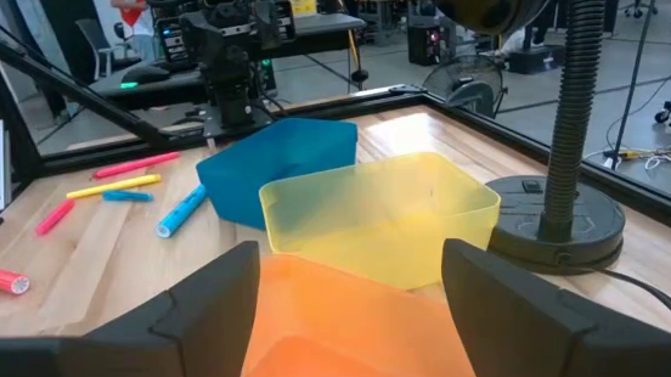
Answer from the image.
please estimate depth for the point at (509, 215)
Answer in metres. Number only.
0.369
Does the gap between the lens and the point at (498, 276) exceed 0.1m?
nope
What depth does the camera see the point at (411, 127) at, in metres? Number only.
0.682
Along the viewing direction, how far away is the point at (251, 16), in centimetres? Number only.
52.7
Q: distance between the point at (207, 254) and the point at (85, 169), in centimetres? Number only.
42.0
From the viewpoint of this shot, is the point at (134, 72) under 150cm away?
yep
